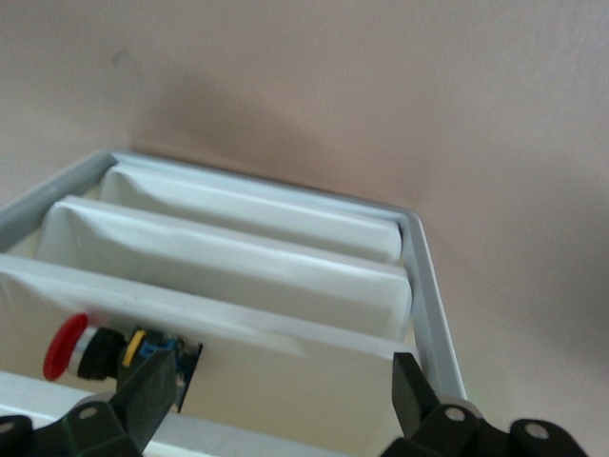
**Compute the depth of pixel (364, 77) in camera coordinates. Measure in millimetres. Use a full sentence.**
From the lens, pixel (364, 77) is about 268 millimeters away.

**Please tell me the depth of the top drawer located at (286, 367) as seen from the camera. Measure in millimetres. Use a full sentence.**
The depth at the top drawer located at (286, 367) is 215 millimeters.

**Is pixel (541, 69) nearer than 570 millimeters to the camera or not? Reply YES or NO.**
YES.

**Depth to pixel (181, 18), please. Measure in millimetres. Use a full sentence.**
The camera is separated from pixel (181, 18) by 267 millimeters.

**How far does the camera sit from pixel (238, 348), in millimetres? Use a full sentence.**
The depth at pixel (238, 348) is 213 millimeters.

**Distance from pixel (238, 348) to pixel (541, 69), in millimetres? Use a full sentence.**
Between pixel (541, 69) and pixel (238, 348), the distance is 268 millimeters.

